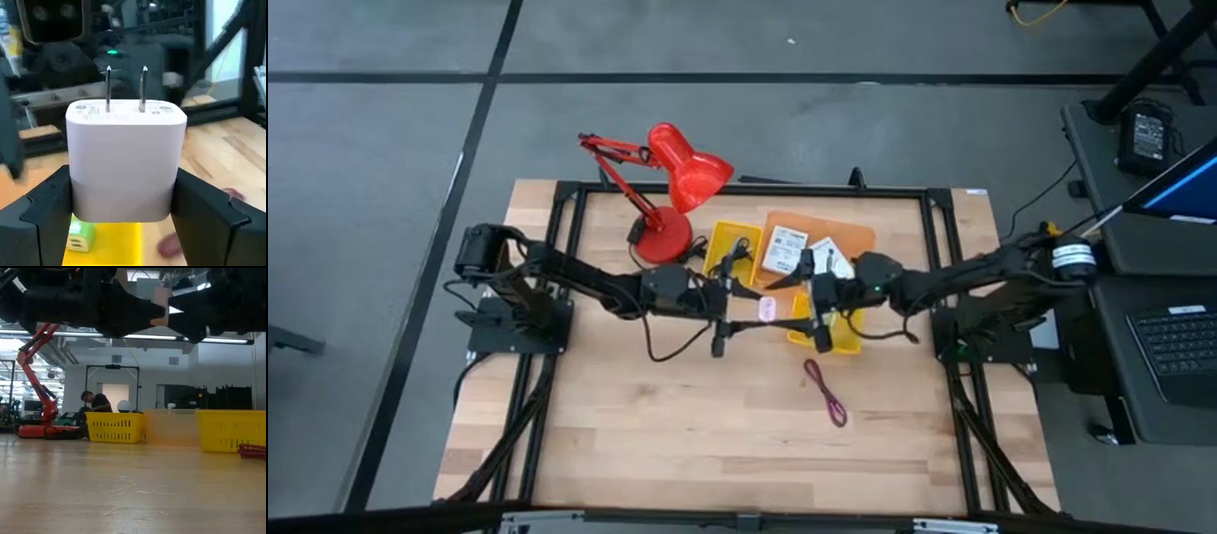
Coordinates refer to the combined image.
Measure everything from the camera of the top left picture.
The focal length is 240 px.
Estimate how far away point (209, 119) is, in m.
0.549
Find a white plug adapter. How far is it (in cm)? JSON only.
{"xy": [126, 160], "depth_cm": 7.6}
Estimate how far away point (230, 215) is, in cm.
6.2
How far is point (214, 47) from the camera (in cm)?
47.8
